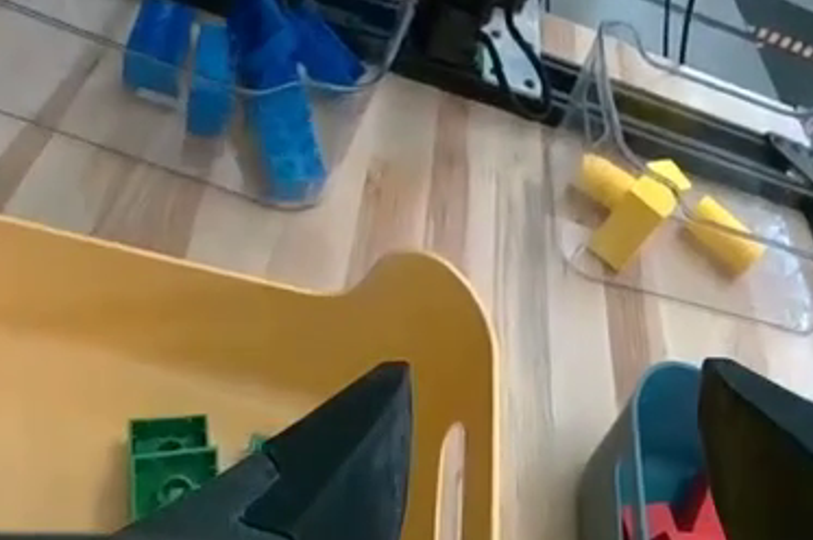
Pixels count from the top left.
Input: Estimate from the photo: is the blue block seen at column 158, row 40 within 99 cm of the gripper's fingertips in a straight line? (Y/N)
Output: Y
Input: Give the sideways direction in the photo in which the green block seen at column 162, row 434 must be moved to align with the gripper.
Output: Right
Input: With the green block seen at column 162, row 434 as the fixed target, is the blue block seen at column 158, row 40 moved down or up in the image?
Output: Down
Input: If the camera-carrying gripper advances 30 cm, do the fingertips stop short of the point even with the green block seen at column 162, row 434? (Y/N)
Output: N
